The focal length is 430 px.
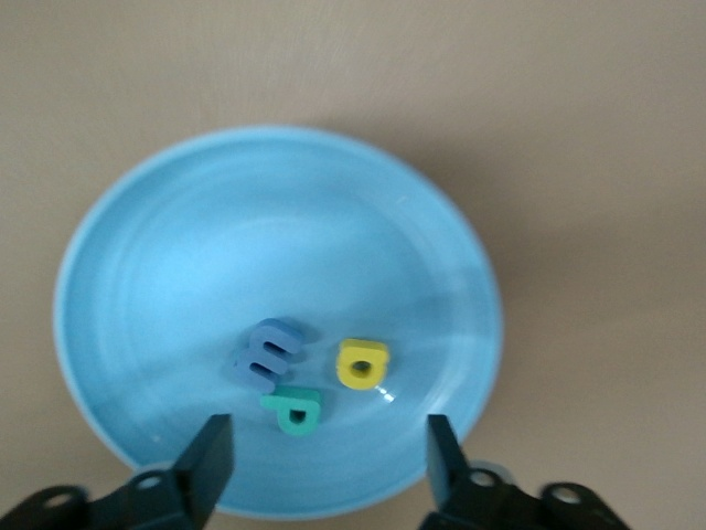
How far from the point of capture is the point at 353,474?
9.00 inches

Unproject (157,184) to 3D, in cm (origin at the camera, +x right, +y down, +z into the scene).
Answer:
(-8.2, -3.5, 17.4)

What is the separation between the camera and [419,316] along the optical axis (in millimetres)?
210

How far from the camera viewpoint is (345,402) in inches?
8.83

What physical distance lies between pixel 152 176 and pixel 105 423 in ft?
0.398

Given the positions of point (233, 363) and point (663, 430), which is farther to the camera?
point (663, 430)

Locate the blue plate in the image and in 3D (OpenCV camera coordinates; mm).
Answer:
(222, 254), at (-62, -7, 196)

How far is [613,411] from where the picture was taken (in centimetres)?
24.6

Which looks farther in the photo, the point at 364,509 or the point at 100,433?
the point at 364,509

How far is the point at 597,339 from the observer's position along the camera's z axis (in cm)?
23.0

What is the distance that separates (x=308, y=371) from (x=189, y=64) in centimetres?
15.0

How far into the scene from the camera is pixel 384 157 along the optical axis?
167 mm

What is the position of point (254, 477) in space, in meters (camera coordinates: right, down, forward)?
(-0.055, 0.111, 0.228)

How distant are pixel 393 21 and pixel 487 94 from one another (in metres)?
0.050

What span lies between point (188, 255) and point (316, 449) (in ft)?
0.403

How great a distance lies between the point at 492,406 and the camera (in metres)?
0.240

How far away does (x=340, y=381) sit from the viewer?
22.0 centimetres

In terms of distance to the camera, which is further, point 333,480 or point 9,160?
point 333,480
